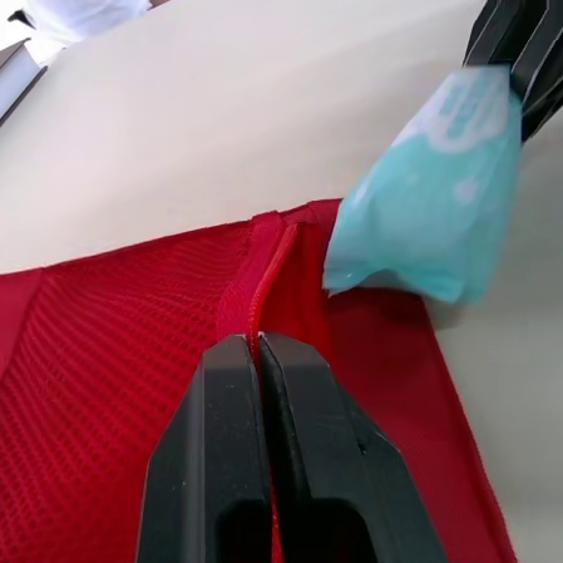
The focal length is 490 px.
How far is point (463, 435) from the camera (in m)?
0.115
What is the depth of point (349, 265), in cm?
13.6
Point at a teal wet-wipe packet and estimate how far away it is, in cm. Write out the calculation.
Location: (423, 225)
Edges: (373, 168), (511, 203)
Apparent size = √((511 - 373)² + (203 - 168)²) = 142 px
Actual size ≈ 3.7 cm
Distance = focal length · actual size / apparent size = 490 · 3.7 / 142 = 12.8 cm
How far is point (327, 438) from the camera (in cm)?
6.3
